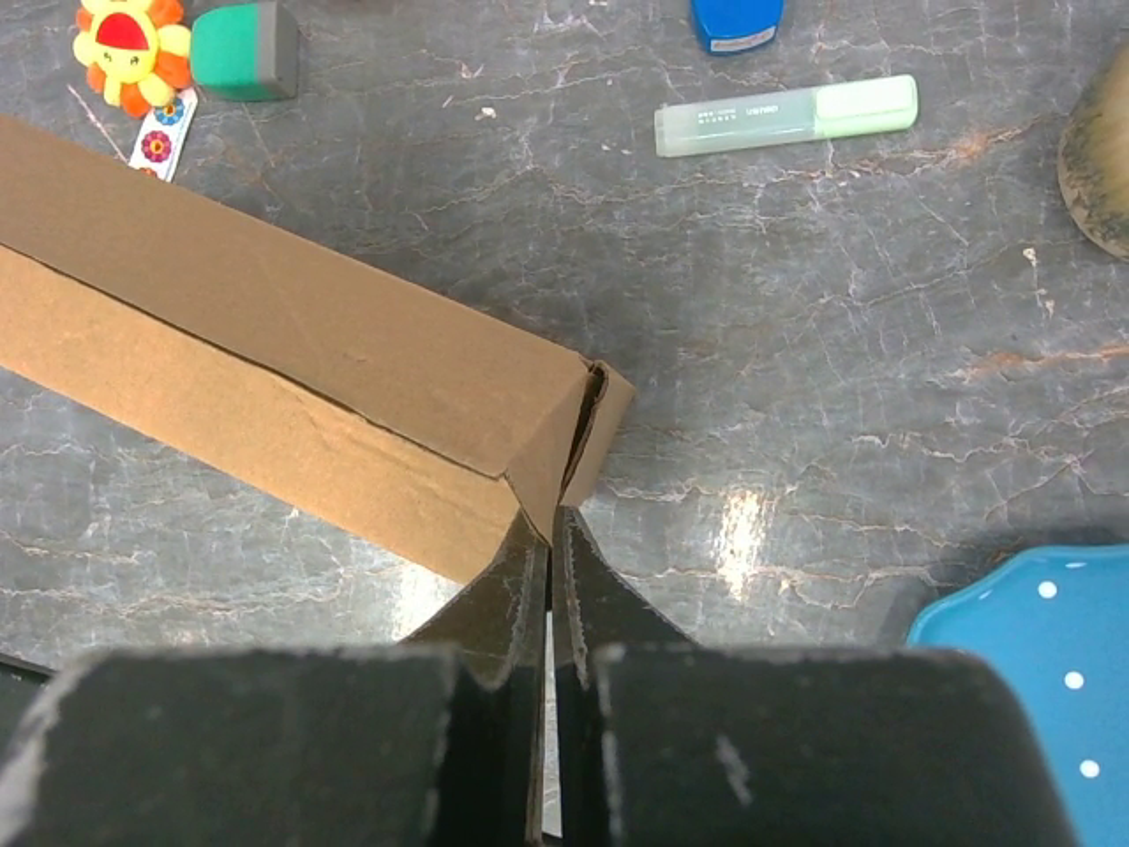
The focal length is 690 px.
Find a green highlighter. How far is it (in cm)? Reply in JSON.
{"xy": [785, 115], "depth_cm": 31.4}
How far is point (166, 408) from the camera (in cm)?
16.0
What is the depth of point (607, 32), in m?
0.343
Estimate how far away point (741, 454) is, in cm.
33.0
